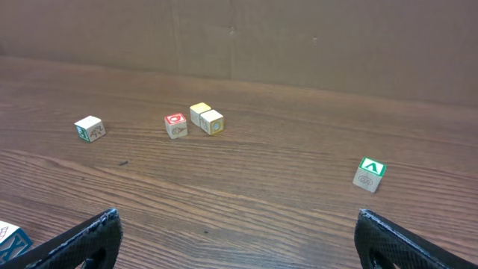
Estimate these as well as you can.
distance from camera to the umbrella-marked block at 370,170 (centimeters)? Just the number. 30.7
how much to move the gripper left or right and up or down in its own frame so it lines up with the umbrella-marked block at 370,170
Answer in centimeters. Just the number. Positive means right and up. (16.9, -10.0)
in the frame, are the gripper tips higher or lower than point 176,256 higher
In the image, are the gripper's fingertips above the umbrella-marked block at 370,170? no
